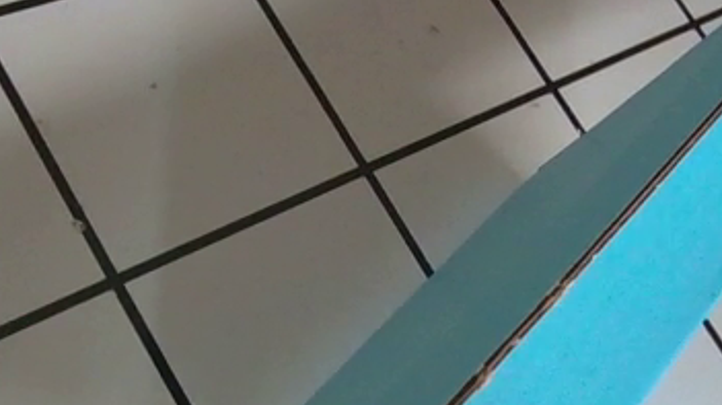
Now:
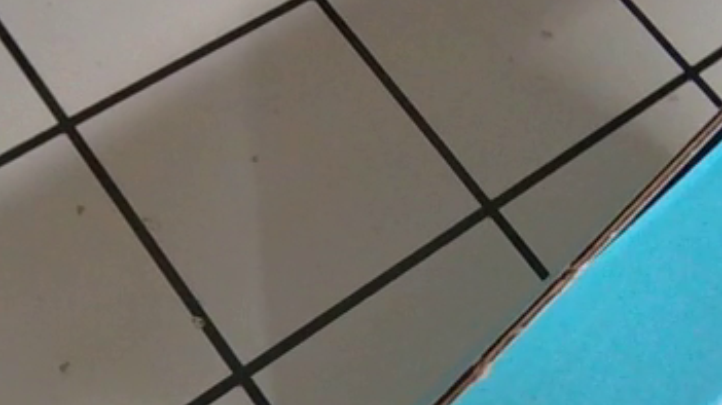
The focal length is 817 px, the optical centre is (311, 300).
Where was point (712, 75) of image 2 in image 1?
[569, 93]
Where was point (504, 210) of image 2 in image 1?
[378, 174]
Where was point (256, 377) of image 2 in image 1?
[129, 285]
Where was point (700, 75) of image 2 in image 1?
[559, 90]
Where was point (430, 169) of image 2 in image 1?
[317, 125]
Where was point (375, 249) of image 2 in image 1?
[257, 187]
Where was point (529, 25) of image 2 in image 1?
[420, 18]
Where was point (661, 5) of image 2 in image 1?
[533, 25]
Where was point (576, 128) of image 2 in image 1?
[450, 114]
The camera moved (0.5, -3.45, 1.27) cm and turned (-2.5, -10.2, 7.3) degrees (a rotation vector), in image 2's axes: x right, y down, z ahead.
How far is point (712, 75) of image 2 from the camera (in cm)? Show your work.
Same point in image 1: (569, 93)
Lens distortion: small
Without the rotation = (569, 93) rotated by (2.5, 10.2, -7.3) degrees = (710, -6)
Parallax in y = -6 - 75 = -81 px
Pixels from centre = -6 - 300 = -306 px
Depth = (focal length * move down - pixels from centre * move ahead) / parallax = (817 * (-3.45) - (-306) * 1.27) / (-81) = (-2818.65 - (-388.62)) / (-81) = -2430.03 / (-81) = 30.0 cm
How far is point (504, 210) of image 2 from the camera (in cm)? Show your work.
Same point in image 1: (378, 174)
Lens distortion: small
Without the rotation = (378, 174) rotated by (2.5, 10.2, -7.3) degrees = (509, 116)
Parallax in y = 116 - 210 = -94 px
Pixels from centre = 116 - 300 = -184 px
Depth = (focal length * move down - pixels from centre * move ahead) / parallax = (817 * (-3.45) - (-184) * 1.27) / (-94) = (-2818.65 - (-233.68)) / (-94) = -2584.97 / (-94) = 27.5 cm
